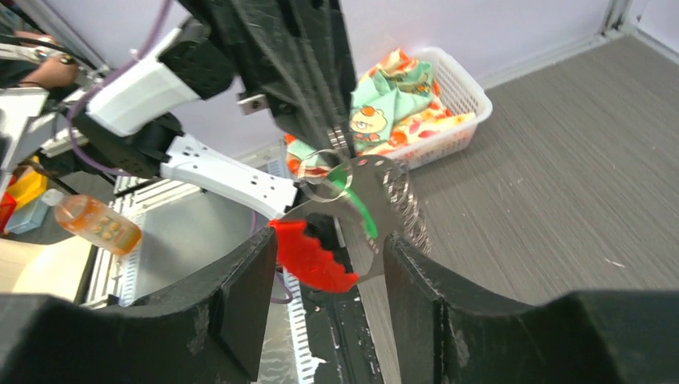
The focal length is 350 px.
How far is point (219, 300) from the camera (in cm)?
7.7
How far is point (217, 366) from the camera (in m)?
0.074
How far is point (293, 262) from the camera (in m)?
0.211
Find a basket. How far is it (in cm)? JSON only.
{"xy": [465, 99], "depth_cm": 66.2}
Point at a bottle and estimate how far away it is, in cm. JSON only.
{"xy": [83, 215], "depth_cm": 68.6}
